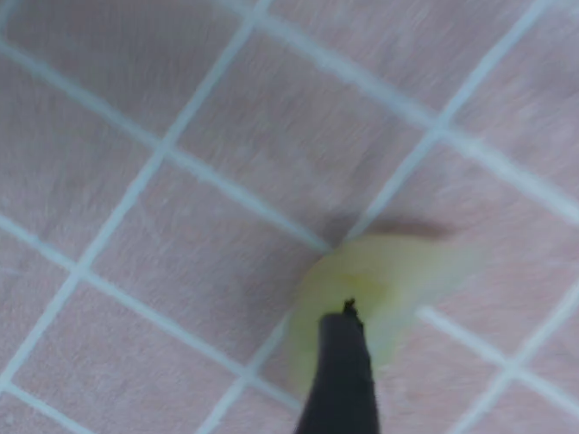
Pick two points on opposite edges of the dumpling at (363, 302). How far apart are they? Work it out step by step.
Real size ~ 2.8 cm
Endpoints: (317, 261), (401, 336)
Apparent size = sqrt((401 - 317)**2 + (336 - 261)**2) = 113 px
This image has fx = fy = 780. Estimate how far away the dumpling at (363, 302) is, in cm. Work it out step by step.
Depth = focal length * real size / apparent size = 780 * 2.8 / 113 = 19.3 cm
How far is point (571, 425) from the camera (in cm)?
19.0
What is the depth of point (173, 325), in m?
0.195
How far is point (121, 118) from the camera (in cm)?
18.5
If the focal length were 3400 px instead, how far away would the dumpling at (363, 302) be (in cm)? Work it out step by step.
Depth = focal length * real size / apparent size = 3400 * 2.8 / 113 = 84.2 cm
